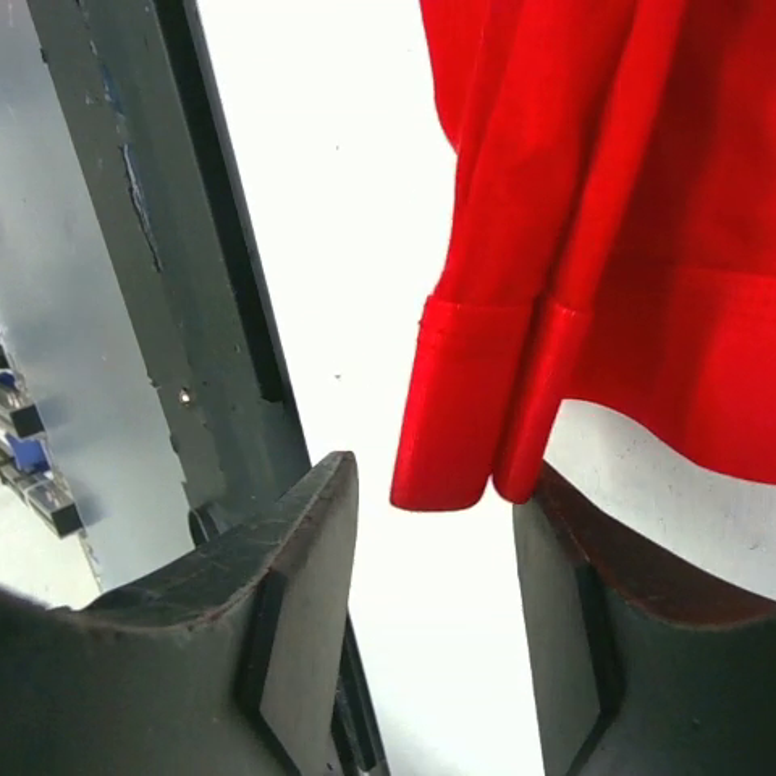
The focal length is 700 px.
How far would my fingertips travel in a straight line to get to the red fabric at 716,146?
8.3 cm
